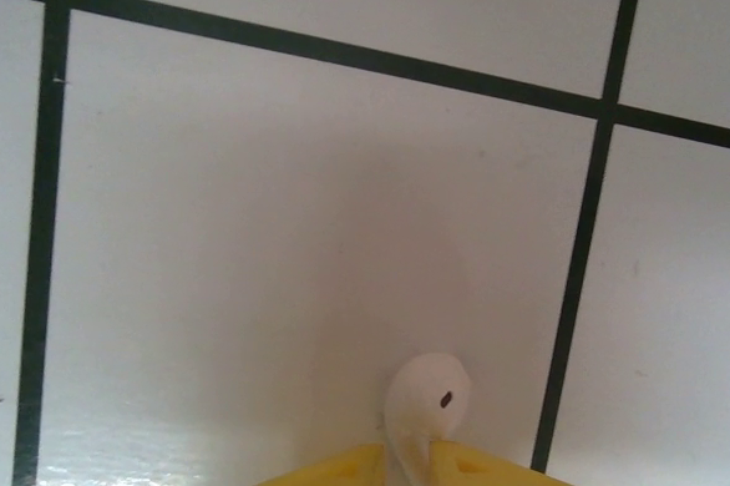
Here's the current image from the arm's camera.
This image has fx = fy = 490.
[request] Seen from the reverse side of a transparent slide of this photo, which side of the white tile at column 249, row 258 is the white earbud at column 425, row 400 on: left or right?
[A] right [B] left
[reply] B
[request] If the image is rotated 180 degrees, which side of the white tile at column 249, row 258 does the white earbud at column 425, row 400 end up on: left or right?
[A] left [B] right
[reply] A
